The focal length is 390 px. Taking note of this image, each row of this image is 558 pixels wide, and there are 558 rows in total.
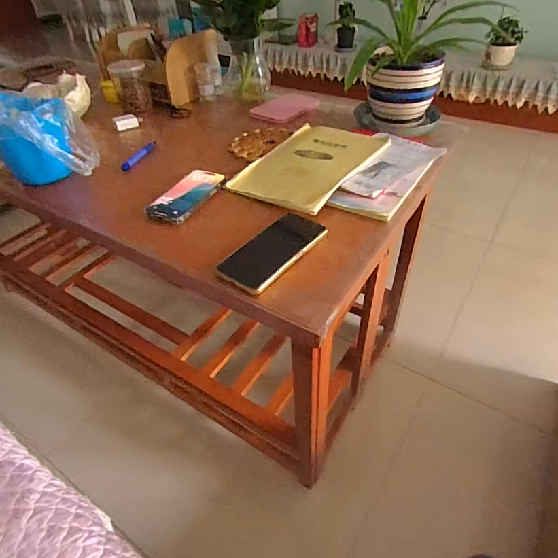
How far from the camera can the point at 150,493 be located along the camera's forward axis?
1.107m

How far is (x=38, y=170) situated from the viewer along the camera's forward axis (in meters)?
0.684

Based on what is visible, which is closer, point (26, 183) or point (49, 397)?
point (26, 183)

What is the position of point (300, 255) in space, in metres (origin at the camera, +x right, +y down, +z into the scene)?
(0.028, -0.032, 0.516)

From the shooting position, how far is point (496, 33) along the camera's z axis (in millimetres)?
2255

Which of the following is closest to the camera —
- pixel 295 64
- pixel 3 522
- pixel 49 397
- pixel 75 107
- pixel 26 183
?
pixel 3 522

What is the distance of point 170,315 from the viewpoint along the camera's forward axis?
1.583m

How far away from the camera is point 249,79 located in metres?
0.974

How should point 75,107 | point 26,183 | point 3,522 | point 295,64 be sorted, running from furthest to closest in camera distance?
point 295,64 → point 75,107 → point 26,183 → point 3,522

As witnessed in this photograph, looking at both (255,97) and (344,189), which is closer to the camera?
(344,189)

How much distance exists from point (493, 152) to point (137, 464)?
2107mm

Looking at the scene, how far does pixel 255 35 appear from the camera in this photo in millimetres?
909

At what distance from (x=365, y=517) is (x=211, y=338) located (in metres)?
0.646

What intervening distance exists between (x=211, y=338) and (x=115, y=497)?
522 millimetres

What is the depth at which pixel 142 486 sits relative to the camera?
111.0 centimetres

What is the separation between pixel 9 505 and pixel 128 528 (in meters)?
0.563

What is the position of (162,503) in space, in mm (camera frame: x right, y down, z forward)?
(-332, 638, 1095)

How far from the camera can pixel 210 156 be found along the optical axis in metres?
0.757

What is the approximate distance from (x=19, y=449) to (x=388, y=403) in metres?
0.985

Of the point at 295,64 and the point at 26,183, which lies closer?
the point at 26,183

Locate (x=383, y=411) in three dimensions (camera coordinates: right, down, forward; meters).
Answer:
(0.335, 0.425, 1.230)

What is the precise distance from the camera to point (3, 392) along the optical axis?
1.321 meters

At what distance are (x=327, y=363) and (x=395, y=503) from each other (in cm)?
66.8
